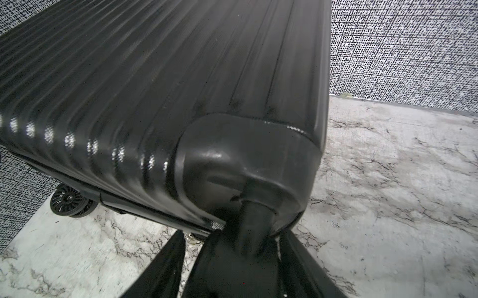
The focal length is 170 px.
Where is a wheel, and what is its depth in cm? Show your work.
Position in the image: (68, 202)
Edges: (53, 194), (81, 210)
Size in pixels = sqrt((81 - 53)^2 + (210 - 194)^2) = 32 px
Physical size: about 5.5 cm
Depth = focal length * physical size / size in pixels = 170 * 5.5 / 32 = 29.2 cm
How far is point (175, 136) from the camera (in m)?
0.082
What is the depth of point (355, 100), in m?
0.360
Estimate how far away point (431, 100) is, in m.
0.333
